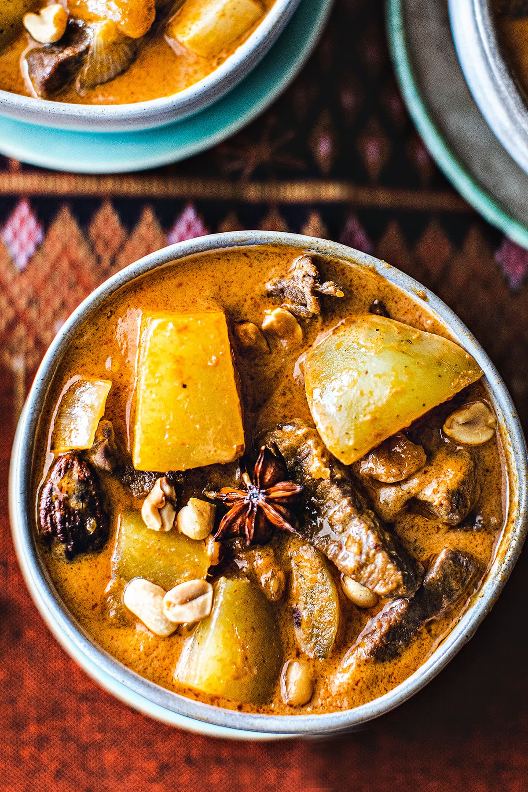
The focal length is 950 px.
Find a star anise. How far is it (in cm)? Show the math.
Position in the image: (259, 500)
Opposite edges: (218, 541), (285, 463)
Size in pixels = √((285 - 218)² + (541 - 463)²) = 103 px
Real size ≈ 2.9 cm
Depth = focal length × real size / size in pixels = 950 × 2.9 / 103 = 26.7 cm
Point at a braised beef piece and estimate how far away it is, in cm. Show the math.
Position in the image: (342, 517)
Opposite edges: (278, 427), (400, 595)
Size in pixels = √((400 - 278)² + (595 - 427)²) = 208 px
Real size ≈ 5.8 cm
Depth = focal length × real size / size in pixels = 950 × 5.8 / 208 = 26.5 cm
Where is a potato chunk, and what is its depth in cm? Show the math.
Position in the image: (378, 382)
Opposite edges: (310, 408), (460, 348)
Size in pixels = √((460 - 310)² + (408 - 348)²) = 162 px
Real size ≈ 4.5 cm
Depth = focal length × real size / size in pixels = 950 × 4.5 / 162 = 26.4 cm
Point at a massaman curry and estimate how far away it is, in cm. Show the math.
Position in the image: (267, 481)
Opposite edges: (68, 348), (460, 610)
Size in pixels = √((460 - 68)² + (610 - 348)²) = 471 px
Real size ≈ 13.2 cm
Depth = focal length × real size / size in pixels = 950 × 13.2 / 471 = 26.6 cm
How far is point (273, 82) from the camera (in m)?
0.282
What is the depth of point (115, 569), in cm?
26.6
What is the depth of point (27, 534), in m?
0.255
